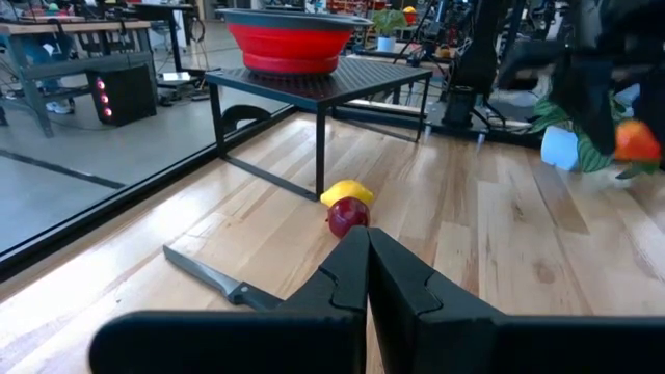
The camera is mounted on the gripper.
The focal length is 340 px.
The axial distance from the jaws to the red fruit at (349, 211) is 24.3 centimetres.
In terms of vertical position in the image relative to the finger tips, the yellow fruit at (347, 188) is further up.
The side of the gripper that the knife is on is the left.
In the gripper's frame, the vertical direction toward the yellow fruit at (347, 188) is down.
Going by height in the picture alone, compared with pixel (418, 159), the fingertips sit lower.
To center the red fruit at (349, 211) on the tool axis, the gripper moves 0.5 centimetres right and 9.3 centimetres down.
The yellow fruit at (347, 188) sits 41.7 centimetres from the camera.
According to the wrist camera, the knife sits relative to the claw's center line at 12.8 centimetres down.
